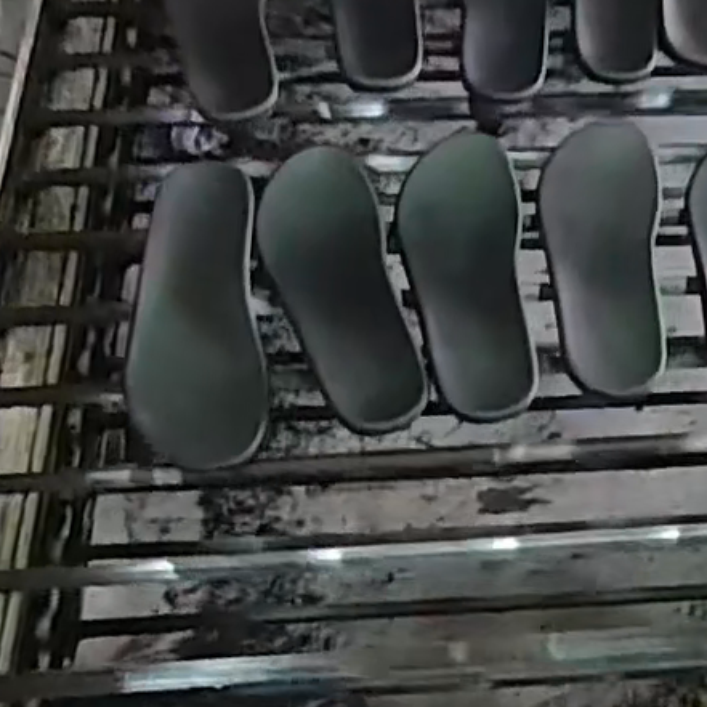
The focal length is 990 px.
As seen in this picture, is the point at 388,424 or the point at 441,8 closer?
the point at 388,424

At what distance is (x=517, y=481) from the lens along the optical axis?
1421 millimetres

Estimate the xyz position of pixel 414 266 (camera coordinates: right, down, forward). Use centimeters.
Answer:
(4.5, -6.3, 72.1)

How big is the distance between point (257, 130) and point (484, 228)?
3.735ft

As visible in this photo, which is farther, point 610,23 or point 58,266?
point 58,266

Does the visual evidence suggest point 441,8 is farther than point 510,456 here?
Yes

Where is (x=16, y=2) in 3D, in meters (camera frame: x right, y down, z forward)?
(-0.278, -0.293, 0.871)

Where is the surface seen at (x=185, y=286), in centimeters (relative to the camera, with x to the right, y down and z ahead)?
(-11.7, -4.8, 72.3)

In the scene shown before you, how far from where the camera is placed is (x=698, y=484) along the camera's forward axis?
1392 millimetres

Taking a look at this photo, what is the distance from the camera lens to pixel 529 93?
81.8cm

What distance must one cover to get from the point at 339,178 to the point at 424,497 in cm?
74.6

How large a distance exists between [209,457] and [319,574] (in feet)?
2.44

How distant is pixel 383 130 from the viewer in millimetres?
1850

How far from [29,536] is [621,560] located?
0.78m

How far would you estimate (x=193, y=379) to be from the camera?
692mm

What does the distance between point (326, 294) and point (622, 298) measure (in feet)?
0.69

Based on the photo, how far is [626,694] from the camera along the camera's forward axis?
1234mm

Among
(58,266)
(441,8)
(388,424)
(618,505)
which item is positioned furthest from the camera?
(618,505)

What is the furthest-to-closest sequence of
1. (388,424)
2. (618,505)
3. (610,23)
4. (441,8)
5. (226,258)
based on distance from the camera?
1. (618,505)
2. (441,8)
3. (610,23)
4. (226,258)
5. (388,424)

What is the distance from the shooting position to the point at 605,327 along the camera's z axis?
0.68 m

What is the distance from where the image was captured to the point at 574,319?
67.9cm

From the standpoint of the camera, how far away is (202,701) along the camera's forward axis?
4.323 ft

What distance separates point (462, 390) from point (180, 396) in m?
0.19
